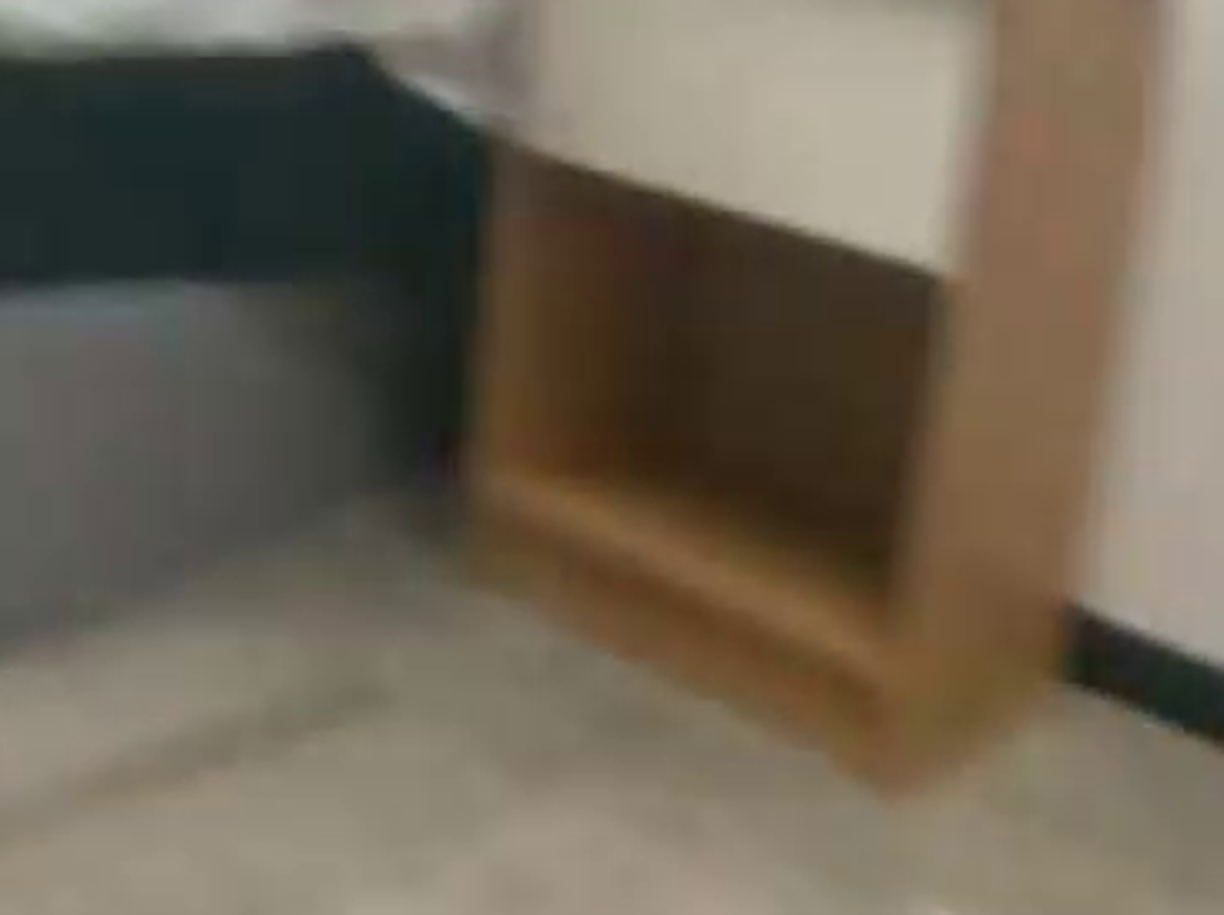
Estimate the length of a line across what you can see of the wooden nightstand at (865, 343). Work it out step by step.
Physical span ≈ 48.9 cm
Opposite edges: (486, 283), (1106, 381)
Span in the image = √((1106 − 486)² + (381 − 283)²) = 628 px
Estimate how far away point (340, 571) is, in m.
1.333
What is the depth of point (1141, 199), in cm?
130.4
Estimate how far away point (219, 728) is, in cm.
106.3
